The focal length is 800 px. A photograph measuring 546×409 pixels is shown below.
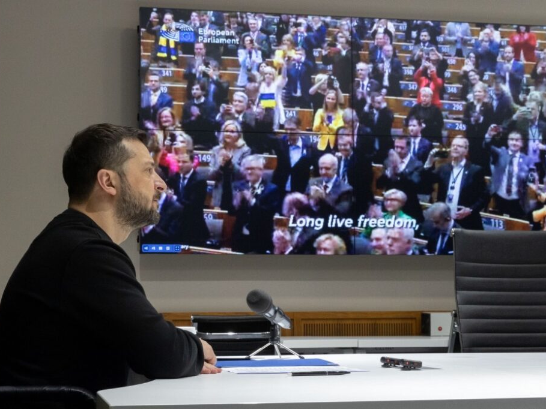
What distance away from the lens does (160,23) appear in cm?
485

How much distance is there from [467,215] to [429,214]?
0.24m

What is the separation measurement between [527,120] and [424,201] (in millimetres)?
870

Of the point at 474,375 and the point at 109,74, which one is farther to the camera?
the point at 109,74

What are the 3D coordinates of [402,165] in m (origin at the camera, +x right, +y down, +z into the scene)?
(0.81, -0.25, 5.02)

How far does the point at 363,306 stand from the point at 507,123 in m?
1.49

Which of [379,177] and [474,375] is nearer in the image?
[474,375]

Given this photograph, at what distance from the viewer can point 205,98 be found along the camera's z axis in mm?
4867

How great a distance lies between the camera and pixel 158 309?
493 centimetres

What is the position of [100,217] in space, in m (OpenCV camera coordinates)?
(-0.43, 0.03, 1.99)

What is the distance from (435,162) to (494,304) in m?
1.63

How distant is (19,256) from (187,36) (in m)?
1.68

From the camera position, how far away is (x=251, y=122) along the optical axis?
4892 mm

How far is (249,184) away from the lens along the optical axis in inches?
192

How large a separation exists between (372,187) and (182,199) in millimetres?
1173

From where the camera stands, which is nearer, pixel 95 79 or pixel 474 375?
pixel 474 375

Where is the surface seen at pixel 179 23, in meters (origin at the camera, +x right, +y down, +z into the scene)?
(-0.57, -1.10, 4.86)

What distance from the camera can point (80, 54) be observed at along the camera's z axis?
198 inches

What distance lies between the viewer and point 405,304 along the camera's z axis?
203 inches

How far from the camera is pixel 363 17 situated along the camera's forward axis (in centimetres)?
522

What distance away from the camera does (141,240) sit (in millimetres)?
4769
